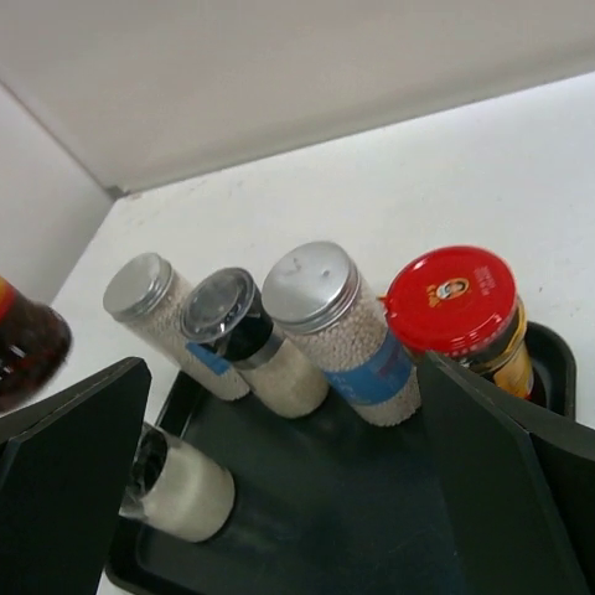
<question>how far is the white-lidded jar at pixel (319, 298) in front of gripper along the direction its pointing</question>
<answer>3.6 inches</answer>
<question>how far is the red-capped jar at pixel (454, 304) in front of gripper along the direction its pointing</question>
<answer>2.8 inches</answer>
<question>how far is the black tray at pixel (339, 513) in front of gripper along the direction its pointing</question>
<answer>1.0 inches</answer>
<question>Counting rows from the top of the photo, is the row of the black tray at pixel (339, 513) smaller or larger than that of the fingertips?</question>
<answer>Larger</answer>
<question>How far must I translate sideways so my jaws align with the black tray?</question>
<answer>1.3 inches right</answer>
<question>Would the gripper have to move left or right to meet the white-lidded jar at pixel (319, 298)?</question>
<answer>Right</answer>
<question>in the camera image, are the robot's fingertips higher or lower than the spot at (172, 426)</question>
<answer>Higher</answer>
